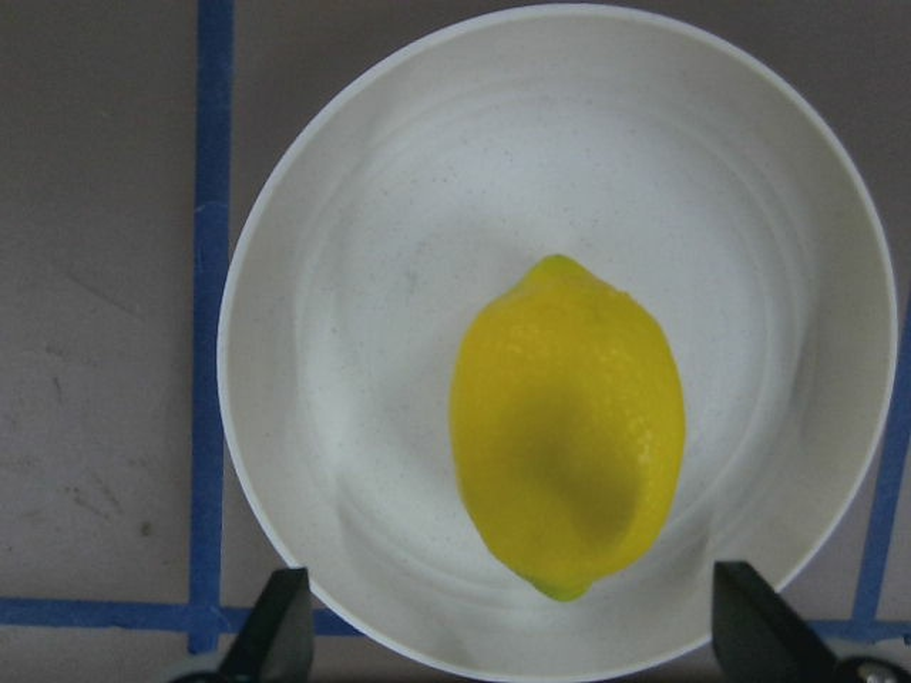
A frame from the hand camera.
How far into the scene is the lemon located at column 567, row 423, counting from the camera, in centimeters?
around 15.4 centimeters
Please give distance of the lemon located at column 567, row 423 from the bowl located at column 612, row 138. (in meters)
around 0.094 meters
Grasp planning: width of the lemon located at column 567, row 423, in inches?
around 2.6 inches
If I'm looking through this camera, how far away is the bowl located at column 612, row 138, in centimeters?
around 19.9 centimeters
